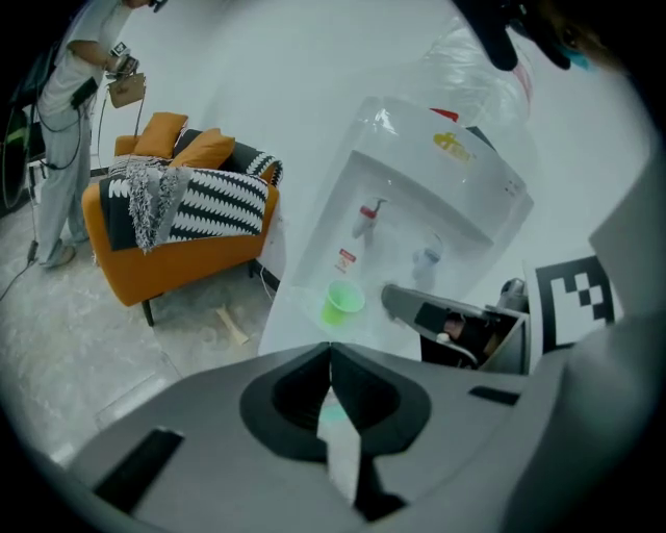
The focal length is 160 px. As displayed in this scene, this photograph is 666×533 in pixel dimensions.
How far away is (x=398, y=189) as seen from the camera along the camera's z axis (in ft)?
0.728

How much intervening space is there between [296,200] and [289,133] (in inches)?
11.85

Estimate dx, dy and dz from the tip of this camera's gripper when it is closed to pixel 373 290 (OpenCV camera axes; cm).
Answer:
(7.0, -0.7, 18.5)

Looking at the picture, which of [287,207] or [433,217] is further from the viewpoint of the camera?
[287,207]

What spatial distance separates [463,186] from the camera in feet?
0.512

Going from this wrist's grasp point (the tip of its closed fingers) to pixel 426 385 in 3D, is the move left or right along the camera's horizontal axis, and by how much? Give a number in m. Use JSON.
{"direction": "right", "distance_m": 0.028}

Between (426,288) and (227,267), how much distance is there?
75.5 centimetres

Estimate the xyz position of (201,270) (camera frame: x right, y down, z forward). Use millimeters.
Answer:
(-509, 12, 506)

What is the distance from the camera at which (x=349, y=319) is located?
29.8 cm

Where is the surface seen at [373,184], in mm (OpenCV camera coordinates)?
(65, -134, 233)

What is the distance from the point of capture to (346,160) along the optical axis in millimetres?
209

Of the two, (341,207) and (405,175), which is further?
(341,207)

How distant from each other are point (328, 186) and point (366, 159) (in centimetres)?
7.2

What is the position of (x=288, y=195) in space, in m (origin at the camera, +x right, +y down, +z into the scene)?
(-0.190, -0.313, 0.634)

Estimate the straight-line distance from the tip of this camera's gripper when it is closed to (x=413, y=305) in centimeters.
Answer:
6.8

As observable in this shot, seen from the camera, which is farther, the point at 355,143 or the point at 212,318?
the point at 212,318

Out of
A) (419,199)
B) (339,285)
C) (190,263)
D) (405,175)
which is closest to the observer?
(405,175)

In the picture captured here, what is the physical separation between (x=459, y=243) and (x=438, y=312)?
17.2 cm

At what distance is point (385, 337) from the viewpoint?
0.307 m

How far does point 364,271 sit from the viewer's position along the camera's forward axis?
0.951 feet

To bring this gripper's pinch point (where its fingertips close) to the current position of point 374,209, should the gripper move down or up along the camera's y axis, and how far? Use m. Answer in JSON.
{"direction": "up", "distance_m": 0.132}

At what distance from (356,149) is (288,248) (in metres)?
0.585

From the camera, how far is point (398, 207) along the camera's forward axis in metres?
0.232

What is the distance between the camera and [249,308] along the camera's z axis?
691mm

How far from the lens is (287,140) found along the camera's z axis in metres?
0.552

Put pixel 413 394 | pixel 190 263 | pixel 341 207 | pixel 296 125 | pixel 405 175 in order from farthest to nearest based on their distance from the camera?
pixel 296 125 > pixel 190 263 > pixel 341 207 > pixel 405 175 > pixel 413 394

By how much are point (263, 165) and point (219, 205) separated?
0.990ft
